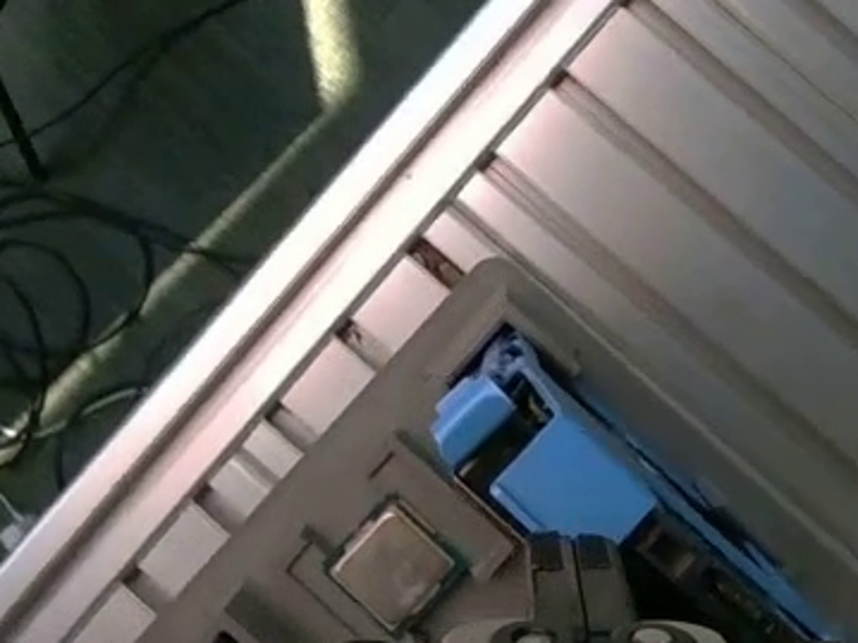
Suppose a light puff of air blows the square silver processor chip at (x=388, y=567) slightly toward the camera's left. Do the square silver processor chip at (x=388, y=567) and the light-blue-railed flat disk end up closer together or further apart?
further apart
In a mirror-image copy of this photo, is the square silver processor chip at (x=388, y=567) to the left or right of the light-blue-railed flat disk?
right
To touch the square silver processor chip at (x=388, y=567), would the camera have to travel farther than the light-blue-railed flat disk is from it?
yes
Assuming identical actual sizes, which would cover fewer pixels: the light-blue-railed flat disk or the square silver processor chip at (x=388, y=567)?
the square silver processor chip
